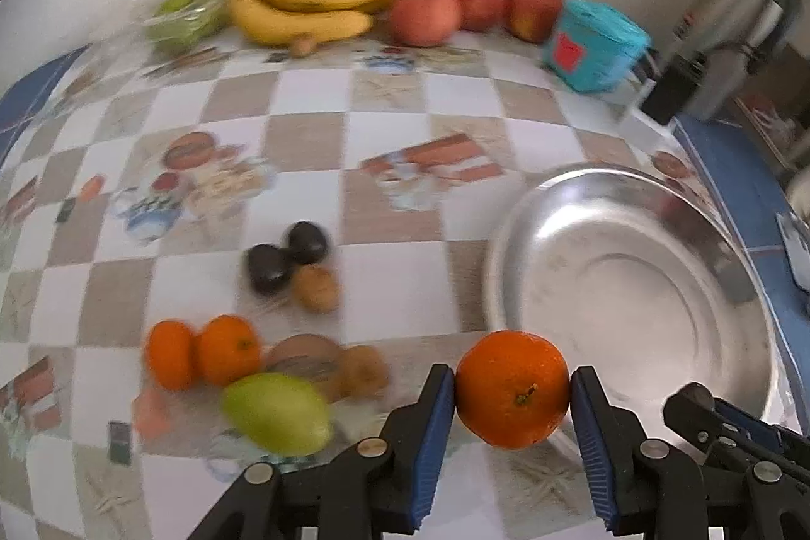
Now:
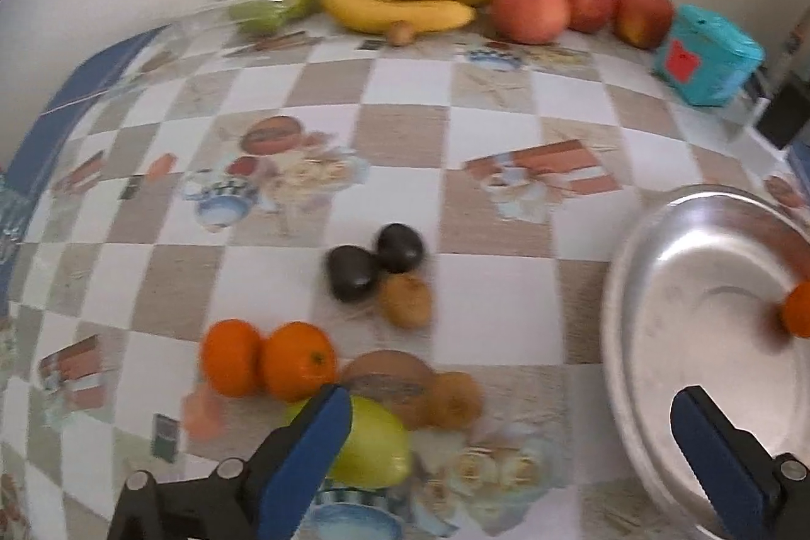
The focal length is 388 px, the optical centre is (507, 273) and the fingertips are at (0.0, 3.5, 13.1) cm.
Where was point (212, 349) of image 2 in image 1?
[153, 350]
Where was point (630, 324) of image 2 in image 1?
[514, 294]
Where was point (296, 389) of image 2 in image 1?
[229, 372]
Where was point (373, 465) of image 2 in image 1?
[299, 432]
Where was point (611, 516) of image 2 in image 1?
[521, 466]
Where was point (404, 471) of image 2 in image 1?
[326, 436]
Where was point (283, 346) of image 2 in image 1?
[215, 337]
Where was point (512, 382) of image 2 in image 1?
[413, 352]
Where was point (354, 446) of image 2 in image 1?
[281, 415]
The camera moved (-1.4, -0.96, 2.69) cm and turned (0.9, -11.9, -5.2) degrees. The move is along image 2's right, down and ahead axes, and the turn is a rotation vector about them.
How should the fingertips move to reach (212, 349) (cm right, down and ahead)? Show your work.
Same point in image 1: (153, 350)
Lens distortion: too large to triangulate
Depth by eye ≈ 13.2 cm
Right of the camera ≈ -13.0 cm
Down from the camera ≈ 3.4 cm
Offset = (right, down, depth) - fingertips = (-13.0, 3.4, 13.2) - (0.0, 3.5, 13.1) = (-13.0, -0.1, 0.1) cm
Would the fingertips close on that exact spot? no
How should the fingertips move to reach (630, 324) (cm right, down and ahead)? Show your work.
Same point in image 1: (514, 294)
Lens distortion: too large to triangulate
Depth by eye ≈ 20.0 cm
Right of the camera ≈ 6.6 cm
Down from the camera ≈ 2.8 cm
Offset = (right, down, depth) - fingertips = (6.6, 2.8, 20.0) - (0.0, 3.5, 13.1) = (6.6, -0.7, 6.9) cm
Would the fingertips close on that exact spot? no
